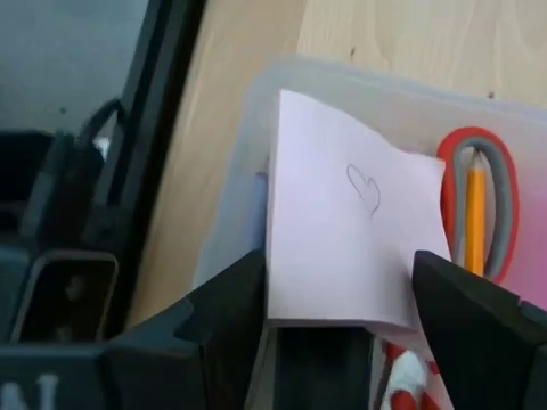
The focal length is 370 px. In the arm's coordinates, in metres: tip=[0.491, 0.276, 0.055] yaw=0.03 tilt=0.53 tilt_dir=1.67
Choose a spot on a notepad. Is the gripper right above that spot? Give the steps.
Notepad: pixel (342, 222)
Where the gripper would land: (345, 269)
Error right in the picture ≈ -0.001 m
Error up in the picture ≈ 0.014 m
Picture right, in the arm's axes = (cos(yaw), sin(yaw)) = (cos(0.03), sin(0.03)) = (1.000, 0.030)
Picture up, in the arm's axes = (-sin(yaw), cos(yaw)) = (-0.030, 1.000)
Move = error right · picture right + error up · picture up = -0.001 · (1.000, 0.030) + 0.014 · (-0.030, 1.000) = (-0.001, 0.014) m
Goal = tip + move = (0.491, 0.276) + (-0.001, 0.014) = (0.490, 0.290) m
Length of the move = √((-0.001)² + 0.014²) = 0.014 m
Lined up (within 0.02 m)? 0.014 < 0.02, so yes
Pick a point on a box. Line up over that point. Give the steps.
Box: pixel (537, 136)
Where the gripper would land: (345, 269)
Error right in the picture ≈ 0.089 m
Error up in the picture ≈ 0.059 m
Picture right, in the arm's axes = (cos(yaw), sin(yaw)) = (cos(0.03), sin(0.03)) = (1.000, 0.030)
Picture up, in the arm's axes = (-sin(yaw), cos(yaw)) = (-0.030, 1.000)
Move = error right · picture right + error up · picture up = 0.089 · (1.000, 0.030) + 0.059 · (-0.030, 1.000) = (0.087, 0.062) m
Goal = tip + move = (0.491, 0.276) + (0.087, 0.062) = (0.578, 0.338) m
Length of the move = √(0.087² + 0.062²) = 0.107 m
Lined up before moving (within 0.02 m)? 0.107 ≥ 0.02, so no
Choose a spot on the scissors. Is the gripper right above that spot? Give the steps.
Scissors: pixel (500, 205)
Where the gripper would land: (345, 269)
Error right in the picture ≈ 0.066 m
Error up in the picture ≈ 0.026 m
Picture right, in the arm's axes = (cos(yaw), sin(yaw)) = (cos(0.03), sin(0.03)) = (1.000, 0.030)
Picture up, in the arm's axes = (-sin(yaw), cos(yaw)) = (-0.030, 1.000)
Move = error right · picture right + error up · picture up = 0.066 · (1.000, 0.030) + 0.026 · (-0.030, 1.000) = (0.065, 0.028) m
Goal = tip + move = (0.491, 0.276) + (0.065, 0.028) = (0.556, 0.304) m
Length of the move = √(0.065² + 0.028²) = 0.071 m
Lined up (within 0.02 m)? 0.071 ≥ 0.02, so no
